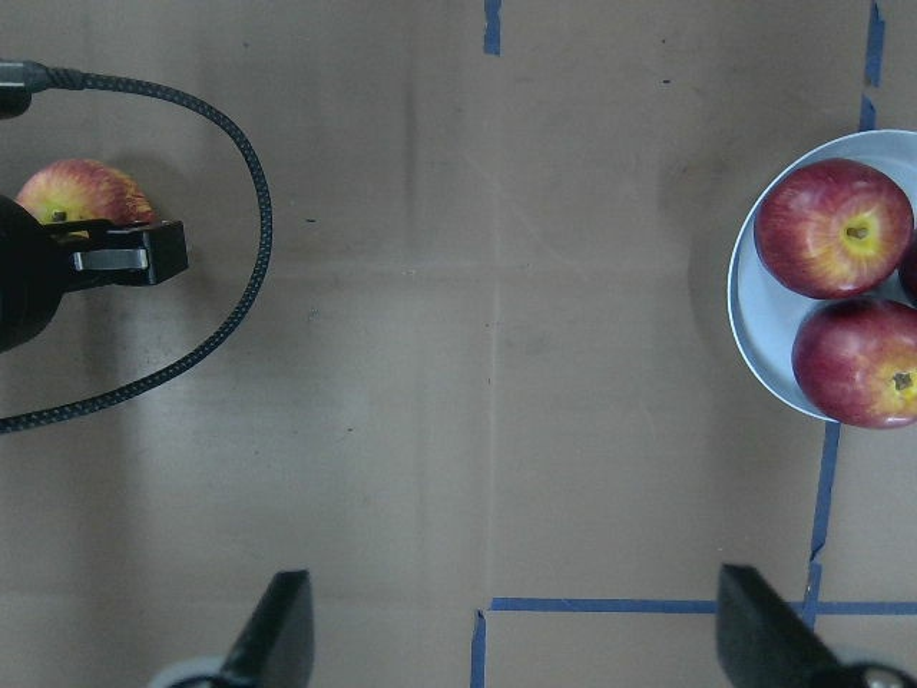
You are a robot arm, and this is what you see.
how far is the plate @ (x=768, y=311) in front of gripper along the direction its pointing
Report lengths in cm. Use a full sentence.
Measured along the approach axis, the fingertips are short of the plate @ (x=768, y=311) by 27.2 centimetres.
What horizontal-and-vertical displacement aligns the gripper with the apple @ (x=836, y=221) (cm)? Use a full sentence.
The end effector points straight at the apple @ (x=836, y=221) after shifting 18.8 centimetres right and 10.6 centimetres up.
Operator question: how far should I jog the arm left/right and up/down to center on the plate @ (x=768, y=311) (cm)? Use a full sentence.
For the TCP to aim directly at the plate @ (x=768, y=311), the required in-plane correction is 18.5 centimetres right and 5.4 centimetres up.
